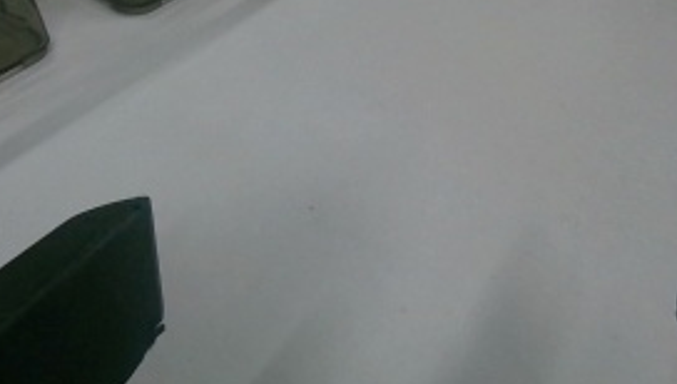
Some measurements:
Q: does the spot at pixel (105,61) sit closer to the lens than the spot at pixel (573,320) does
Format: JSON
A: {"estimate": false}
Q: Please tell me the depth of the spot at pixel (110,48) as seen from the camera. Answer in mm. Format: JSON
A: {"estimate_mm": 196}
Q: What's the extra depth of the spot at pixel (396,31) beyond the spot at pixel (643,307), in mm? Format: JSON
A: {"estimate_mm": 69}
